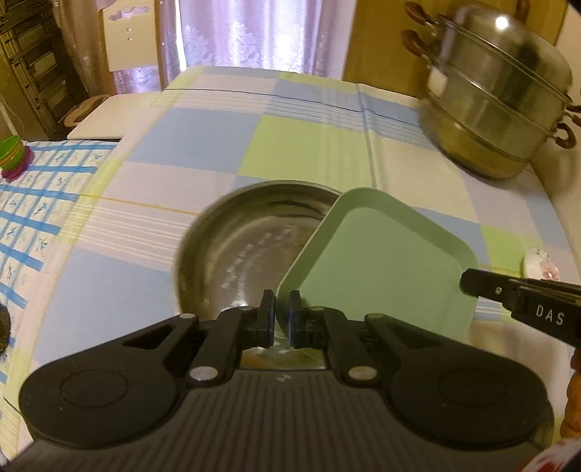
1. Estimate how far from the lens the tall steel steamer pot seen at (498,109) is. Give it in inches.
Depth: 11.0 inches.
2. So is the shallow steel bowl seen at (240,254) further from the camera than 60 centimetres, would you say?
no
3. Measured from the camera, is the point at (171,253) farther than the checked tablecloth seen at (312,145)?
no
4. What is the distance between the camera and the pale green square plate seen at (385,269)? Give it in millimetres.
185 millimetres from the camera.
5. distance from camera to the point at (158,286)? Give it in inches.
About 9.7 inches from the camera.
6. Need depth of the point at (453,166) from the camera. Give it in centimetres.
The depth is 39.2 centimetres.
